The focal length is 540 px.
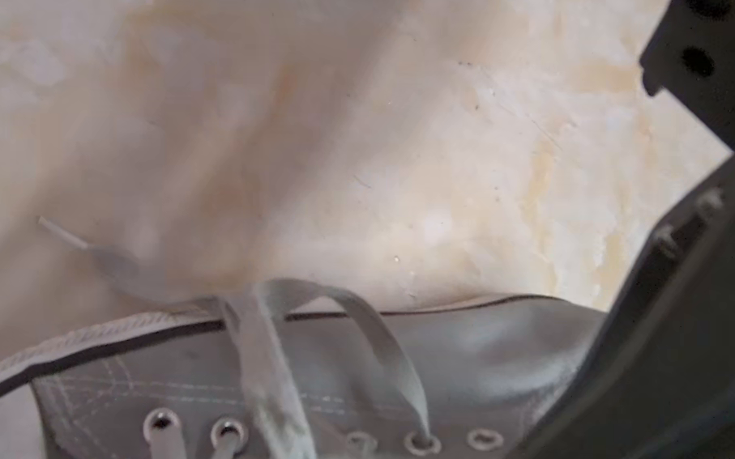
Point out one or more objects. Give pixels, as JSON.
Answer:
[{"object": "lace", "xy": [279, 373]}, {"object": "eyelets", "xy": [228, 431]}]

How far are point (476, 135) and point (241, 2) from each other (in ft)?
0.397

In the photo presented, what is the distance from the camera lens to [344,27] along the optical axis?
244 millimetres

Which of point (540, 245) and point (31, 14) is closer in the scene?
point (31, 14)

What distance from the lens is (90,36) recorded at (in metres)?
0.184

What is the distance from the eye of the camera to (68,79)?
6.94 inches

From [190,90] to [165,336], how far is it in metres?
0.094

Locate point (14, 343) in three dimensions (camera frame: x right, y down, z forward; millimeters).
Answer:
(-103, 31, 148)

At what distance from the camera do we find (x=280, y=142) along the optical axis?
21.1 centimetres

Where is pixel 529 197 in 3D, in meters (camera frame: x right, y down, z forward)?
(0.074, -0.015, 0.268)

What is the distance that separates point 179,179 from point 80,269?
4.4cm

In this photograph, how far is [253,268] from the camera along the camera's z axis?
191mm

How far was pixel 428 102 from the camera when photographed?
0.255 metres

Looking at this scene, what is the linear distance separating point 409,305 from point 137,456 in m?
0.117

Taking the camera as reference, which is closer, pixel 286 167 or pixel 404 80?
pixel 286 167

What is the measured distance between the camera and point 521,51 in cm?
29.7

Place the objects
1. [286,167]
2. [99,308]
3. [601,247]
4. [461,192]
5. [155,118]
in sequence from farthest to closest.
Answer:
[601,247] > [461,192] > [286,167] > [155,118] > [99,308]

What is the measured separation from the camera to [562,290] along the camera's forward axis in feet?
0.856
